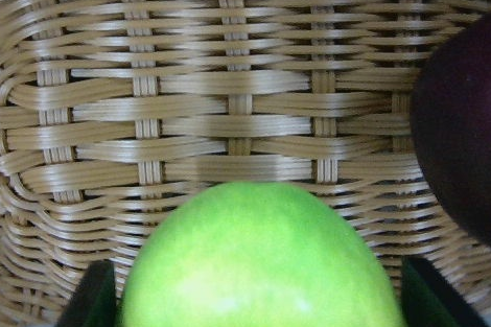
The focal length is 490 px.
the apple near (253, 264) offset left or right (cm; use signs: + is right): -0.3
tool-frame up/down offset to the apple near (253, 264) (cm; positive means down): -1.8
